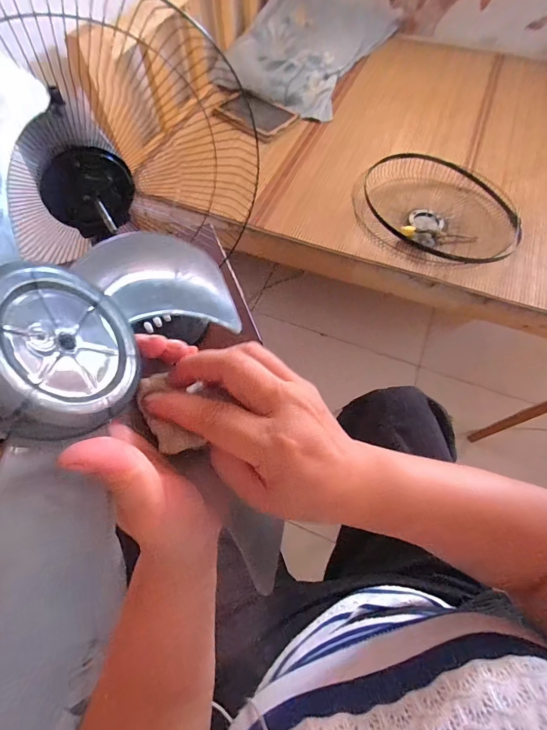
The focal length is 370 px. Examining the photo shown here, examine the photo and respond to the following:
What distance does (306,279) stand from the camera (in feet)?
4.047

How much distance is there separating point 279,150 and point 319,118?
22.2 centimetres

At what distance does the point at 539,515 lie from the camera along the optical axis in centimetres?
26.6

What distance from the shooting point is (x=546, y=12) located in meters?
1.200

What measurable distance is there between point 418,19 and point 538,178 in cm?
82.7

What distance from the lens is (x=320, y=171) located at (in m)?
1.039

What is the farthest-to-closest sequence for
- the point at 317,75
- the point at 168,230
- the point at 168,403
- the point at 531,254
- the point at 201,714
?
the point at 317,75, the point at 531,254, the point at 168,230, the point at 201,714, the point at 168,403

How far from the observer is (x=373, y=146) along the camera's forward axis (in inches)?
42.93

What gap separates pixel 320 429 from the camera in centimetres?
20.8

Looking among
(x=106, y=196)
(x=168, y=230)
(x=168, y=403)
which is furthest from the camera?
(x=168, y=230)

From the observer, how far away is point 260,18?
1.259m

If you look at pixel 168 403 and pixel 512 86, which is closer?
pixel 168 403

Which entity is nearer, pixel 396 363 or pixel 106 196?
pixel 106 196

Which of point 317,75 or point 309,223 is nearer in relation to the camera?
point 309,223

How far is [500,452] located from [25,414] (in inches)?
53.47

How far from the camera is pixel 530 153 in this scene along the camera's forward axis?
1.038 metres

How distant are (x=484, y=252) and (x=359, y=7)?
1.178 m

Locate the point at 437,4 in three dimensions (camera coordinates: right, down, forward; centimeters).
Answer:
(57.3, -126.1, 127.8)

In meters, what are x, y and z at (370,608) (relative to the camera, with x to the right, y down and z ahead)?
(0.097, 0.243, 0.364)

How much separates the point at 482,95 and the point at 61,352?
62.59 inches

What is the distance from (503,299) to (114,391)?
88.4 centimetres

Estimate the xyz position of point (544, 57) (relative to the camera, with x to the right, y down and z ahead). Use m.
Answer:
(0.907, -1.031, 1.223)

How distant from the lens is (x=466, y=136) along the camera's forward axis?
1.094m
